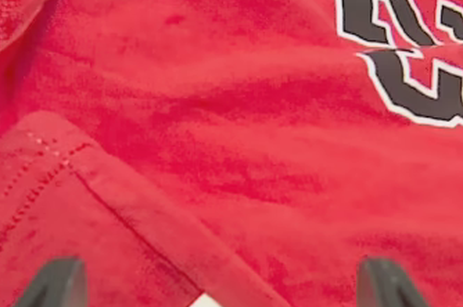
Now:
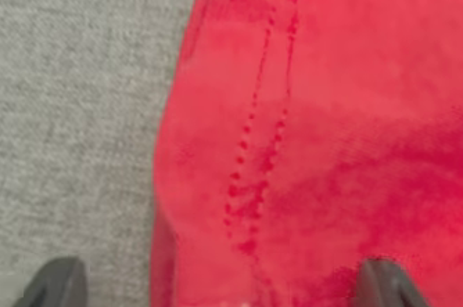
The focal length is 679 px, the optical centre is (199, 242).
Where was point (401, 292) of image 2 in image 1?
on the gripper
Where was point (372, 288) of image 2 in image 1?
on the gripper
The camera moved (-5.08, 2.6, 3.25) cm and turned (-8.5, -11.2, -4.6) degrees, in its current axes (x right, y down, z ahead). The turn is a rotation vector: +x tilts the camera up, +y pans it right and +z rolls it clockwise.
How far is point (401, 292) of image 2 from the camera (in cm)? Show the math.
Same point in image 1: it moves with the camera, so can't triangulate
Depth by eye ≈ 9.4 cm
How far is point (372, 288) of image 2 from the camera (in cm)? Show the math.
Same point in image 1: it moves with the camera, so can't triangulate
Depth by eye ≈ 9.5 cm
